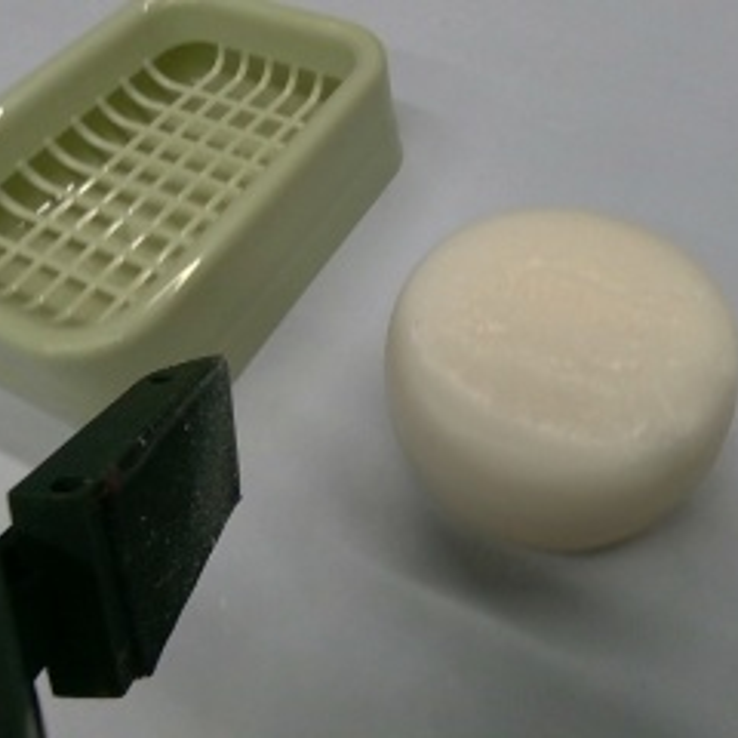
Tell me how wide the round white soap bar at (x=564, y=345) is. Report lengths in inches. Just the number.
2.4
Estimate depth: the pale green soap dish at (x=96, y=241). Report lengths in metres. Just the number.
0.161
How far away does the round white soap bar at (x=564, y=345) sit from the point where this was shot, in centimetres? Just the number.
11.7
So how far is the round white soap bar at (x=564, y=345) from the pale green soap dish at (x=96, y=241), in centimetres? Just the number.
11.6
